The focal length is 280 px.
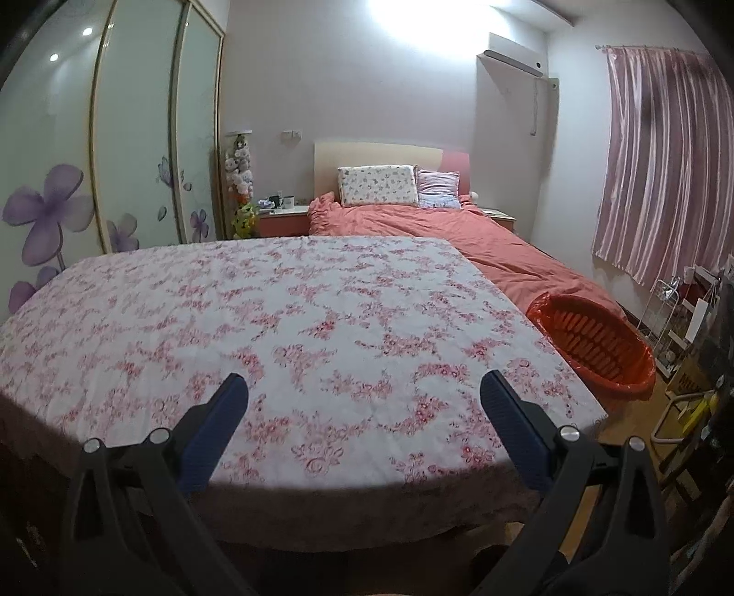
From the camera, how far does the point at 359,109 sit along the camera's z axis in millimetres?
2119

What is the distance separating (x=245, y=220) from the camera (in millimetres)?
2206

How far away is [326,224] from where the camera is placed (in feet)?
5.55

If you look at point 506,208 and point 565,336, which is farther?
point 506,208

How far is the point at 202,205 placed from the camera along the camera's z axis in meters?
1.85

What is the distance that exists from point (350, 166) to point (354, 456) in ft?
7.99

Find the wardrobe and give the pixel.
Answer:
(137,137)

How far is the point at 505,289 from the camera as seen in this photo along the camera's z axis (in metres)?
1.04

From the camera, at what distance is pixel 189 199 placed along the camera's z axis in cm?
159.9

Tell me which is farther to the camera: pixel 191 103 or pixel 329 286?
pixel 191 103

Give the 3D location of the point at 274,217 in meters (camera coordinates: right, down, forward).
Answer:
(-0.747, -0.654, 2.133)

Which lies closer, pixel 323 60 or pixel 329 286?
pixel 329 286

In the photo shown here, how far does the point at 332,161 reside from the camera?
7.335ft

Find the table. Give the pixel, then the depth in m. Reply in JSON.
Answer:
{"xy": [285, 321], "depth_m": 0.356}

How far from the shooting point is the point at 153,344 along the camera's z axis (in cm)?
28.5

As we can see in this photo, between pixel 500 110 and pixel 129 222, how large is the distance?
10.789 ft

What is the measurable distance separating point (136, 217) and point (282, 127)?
1580 mm

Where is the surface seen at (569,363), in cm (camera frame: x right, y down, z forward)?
(26.4, 8.5, 29.4)

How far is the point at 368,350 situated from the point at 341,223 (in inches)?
58.49
